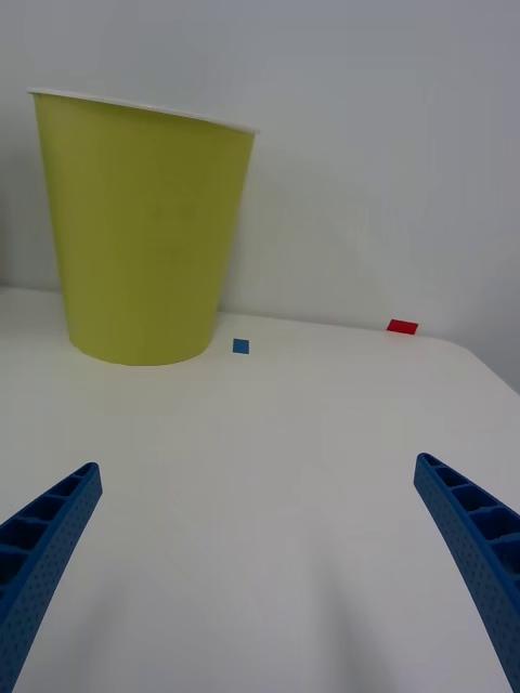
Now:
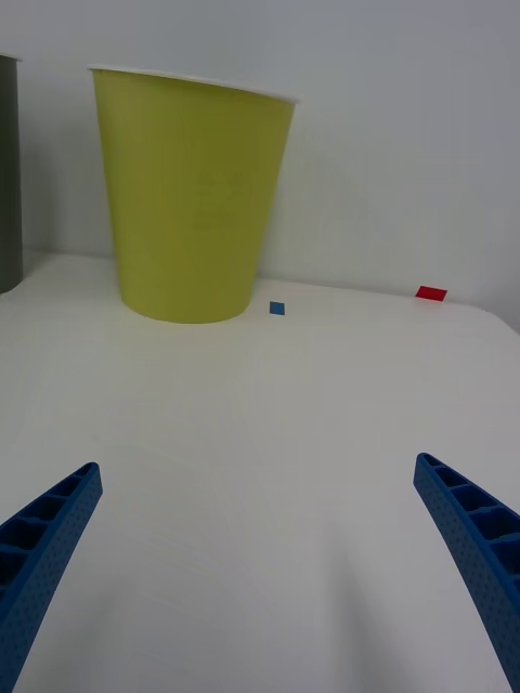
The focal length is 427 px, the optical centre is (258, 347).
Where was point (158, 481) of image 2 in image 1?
[88, 567]
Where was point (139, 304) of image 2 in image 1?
[88, 344]
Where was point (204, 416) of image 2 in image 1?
[151, 478]
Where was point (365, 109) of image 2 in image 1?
[331, 141]
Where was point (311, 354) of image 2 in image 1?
[276, 398]
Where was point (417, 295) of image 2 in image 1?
[388, 328]
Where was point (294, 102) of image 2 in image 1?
[253, 132]
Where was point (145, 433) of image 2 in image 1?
hidden
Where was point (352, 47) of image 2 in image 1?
[316, 79]
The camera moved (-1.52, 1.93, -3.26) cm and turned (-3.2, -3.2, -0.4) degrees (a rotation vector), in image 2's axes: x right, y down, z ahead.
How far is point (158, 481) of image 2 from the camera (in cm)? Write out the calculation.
Same point in image 1: (88, 567)
Lens distortion: small
With the camera's turn undone = (88, 567) rotated by (3.2, 3.2, 0.4) degrees = (118, 533)
Parallax in y = 533 - 481 = 52 px
Pixels from centre = 533 - 347 = 186 px
Depth = (focal length * move down - pixels from centre * move ahead) / parallax = (427 * 1.93 - 186 * (-3.26)) / 52 = (824.11 - (-606.36)) / 52 = 1430.47 / 52 = 27.5 cm
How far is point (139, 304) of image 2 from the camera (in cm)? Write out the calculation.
Same point in image 1: (88, 344)
Lens distortion: small
With the camera's turn undone = (88, 344) rotated by (3.2, 3.2, 0.4) degrees = (115, 319)
Parallax in x = 115 - 139 = -24 px
Pixels from centre = 115 - 258 = -143 px
Depth = (focal length * move right - pixels from centre * move ahead) / parallax = (427 * (-1.52) - (-143) * (-3.26)) / (-24) = (-649.04 - 466.18) / (-24) = -1115.22 / (-24) = 46.5 cm
